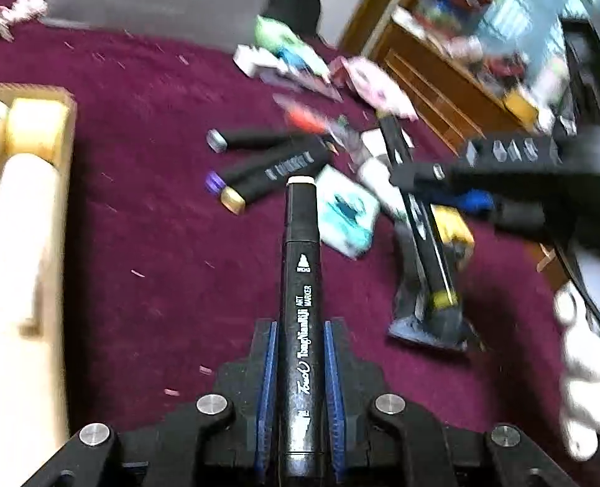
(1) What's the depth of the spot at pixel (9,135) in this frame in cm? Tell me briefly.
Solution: The camera sees the spot at pixel (9,135) at a depth of 18 centimetres.
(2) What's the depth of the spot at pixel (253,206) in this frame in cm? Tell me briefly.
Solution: The camera sees the spot at pixel (253,206) at a depth of 28 centimetres.
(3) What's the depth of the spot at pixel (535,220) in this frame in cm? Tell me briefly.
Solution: The camera sees the spot at pixel (535,220) at a depth of 20 centimetres.
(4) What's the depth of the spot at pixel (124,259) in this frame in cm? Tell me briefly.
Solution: The camera sees the spot at pixel (124,259) at a depth of 20 centimetres.
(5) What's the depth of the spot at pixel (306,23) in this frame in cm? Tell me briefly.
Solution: The camera sees the spot at pixel (306,23) at a depth of 144 centimetres.
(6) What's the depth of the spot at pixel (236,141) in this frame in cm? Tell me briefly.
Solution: The camera sees the spot at pixel (236,141) at a depth of 31 centimetres.
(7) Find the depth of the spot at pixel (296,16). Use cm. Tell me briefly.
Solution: From where the picture was taken, the spot at pixel (296,16) is about 139 centimetres away.
